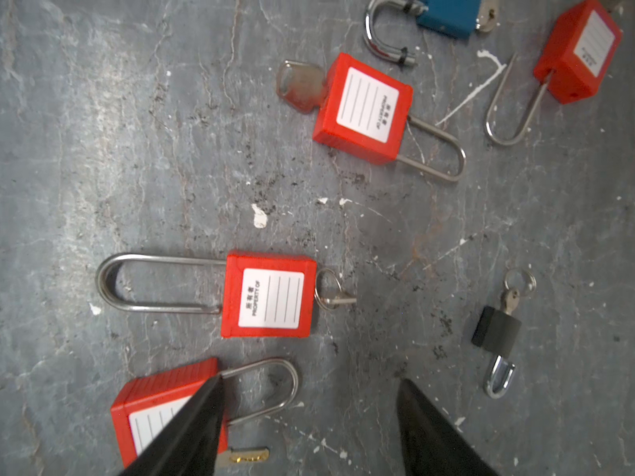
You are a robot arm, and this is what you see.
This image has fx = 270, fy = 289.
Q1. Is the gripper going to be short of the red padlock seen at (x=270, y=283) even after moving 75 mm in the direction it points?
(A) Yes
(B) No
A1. (B) No

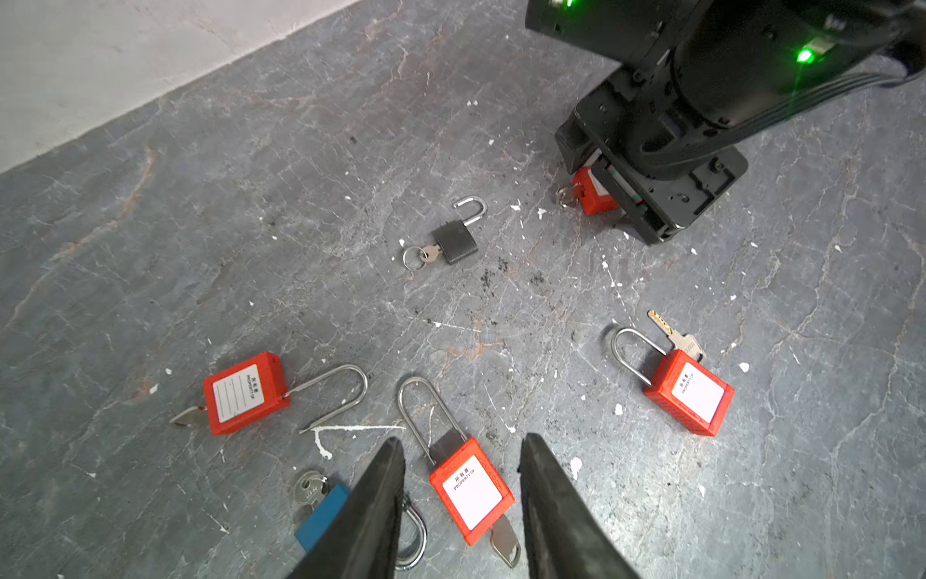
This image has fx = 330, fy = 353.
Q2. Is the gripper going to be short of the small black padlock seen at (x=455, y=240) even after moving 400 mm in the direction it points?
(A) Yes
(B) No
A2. (B) No

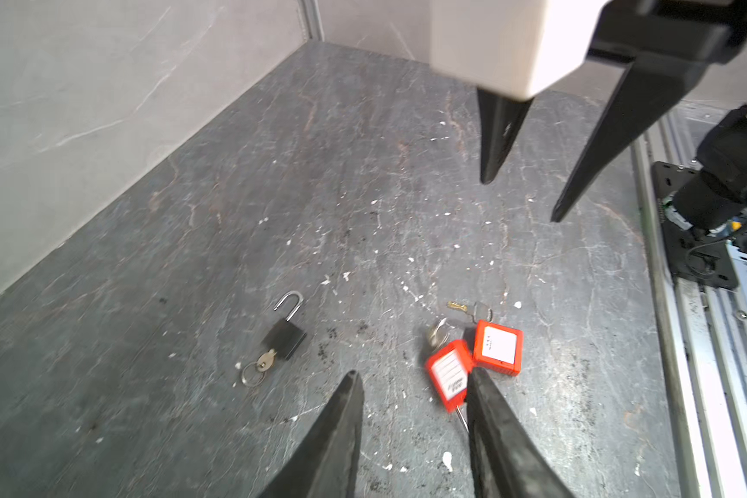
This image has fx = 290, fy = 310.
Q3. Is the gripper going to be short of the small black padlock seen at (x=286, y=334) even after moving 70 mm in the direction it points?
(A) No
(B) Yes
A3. (B) Yes

